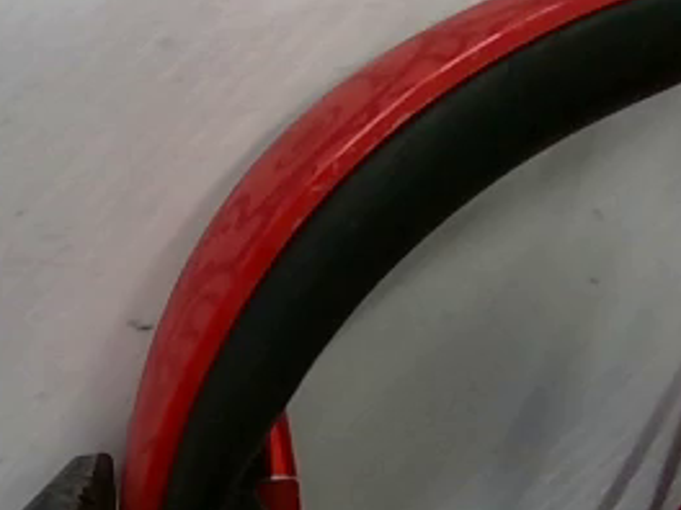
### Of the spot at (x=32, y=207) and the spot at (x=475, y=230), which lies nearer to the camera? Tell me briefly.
It's the spot at (x=32, y=207).

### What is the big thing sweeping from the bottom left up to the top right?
A glossy curved band, like a headphone headband

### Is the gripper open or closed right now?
Can't tell from this view

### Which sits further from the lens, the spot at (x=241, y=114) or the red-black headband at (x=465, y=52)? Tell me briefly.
My answer is the spot at (x=241, y=114).

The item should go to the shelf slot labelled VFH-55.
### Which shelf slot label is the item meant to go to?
It should go to the shelf slot labelled VFH-55.

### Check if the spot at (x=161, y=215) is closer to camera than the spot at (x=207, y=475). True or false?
false

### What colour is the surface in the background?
It is a pale greyish white with a slight pink tint.

